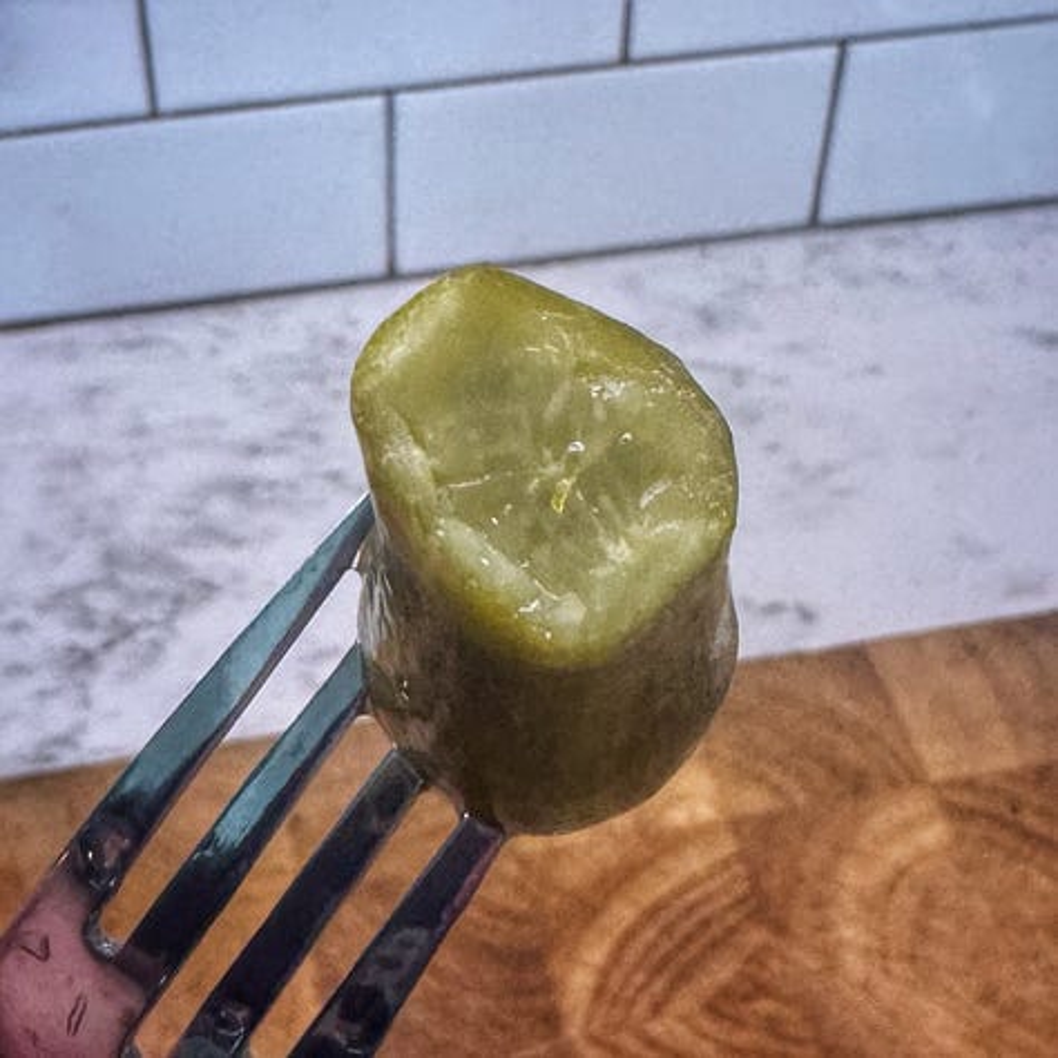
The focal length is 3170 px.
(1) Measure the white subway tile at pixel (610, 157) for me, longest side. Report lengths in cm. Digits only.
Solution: 14.8
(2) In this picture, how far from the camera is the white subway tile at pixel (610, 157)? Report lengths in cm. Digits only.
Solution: 109.1
